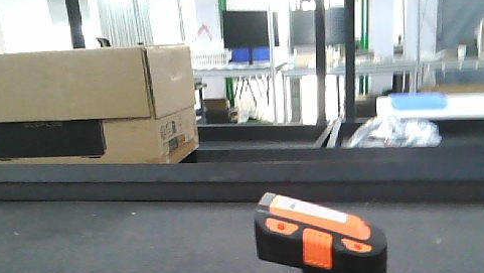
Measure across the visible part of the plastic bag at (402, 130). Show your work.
Actual size ≈ 27.7 cm
Edge pixels: (356, 131), (437, 130)
Size in pixels = √((437 - 356)² + (131 - 130)²) = 81 px
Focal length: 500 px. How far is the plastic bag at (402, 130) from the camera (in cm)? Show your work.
Distance from the camera = focal length × actual size / size in pixels = 500 × 27.7 / 81 = 171.0 cm
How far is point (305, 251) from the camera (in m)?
0.376
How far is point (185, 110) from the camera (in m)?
1.191
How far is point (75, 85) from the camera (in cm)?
97.9
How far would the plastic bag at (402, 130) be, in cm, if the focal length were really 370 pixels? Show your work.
Distance from the camera = focal length × actual size / size in pixels = 370 × 27.7 / 81 = 126.5 cm
